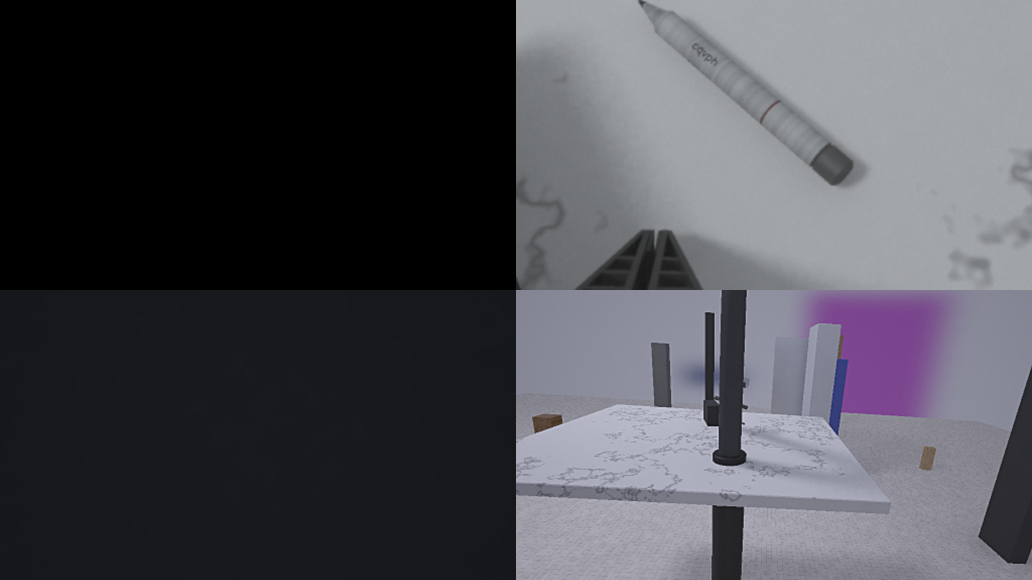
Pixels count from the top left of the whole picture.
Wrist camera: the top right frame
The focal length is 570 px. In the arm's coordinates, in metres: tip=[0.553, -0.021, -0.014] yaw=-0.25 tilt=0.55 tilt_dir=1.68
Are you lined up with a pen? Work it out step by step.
Pen: pixel (751, 95)
Spot straight below the gripper: (660, 258)
Gap right in the picture: about 0.028 m
Gap up in the picture: about 0.045 m
Picture right, in the arm's axes = (cos(yaw), sin(yaw)) = (cos(-0.25), sin(-0.25)) = (0.969, -0.247)
Picture up, in the arm's axes = (-sin(yaw), cos(yaw)) = (0.247, 0.969)
Move = gap right * picture right + gap up * picture up = 0.028 * (0.969, -0.247) + 0.045 * (0.247, 0.969) = (0.038, 0.037) m
Target = tip + move = (0.553, -0.021) + (0.038, 0.037) = (0.591, 0.016) m
Length of the move = sqrt(0.038^2 + 0.037^2) = 0.053 m
Lined up (within 0.02 m)? 0.053 >= 0.02, so no
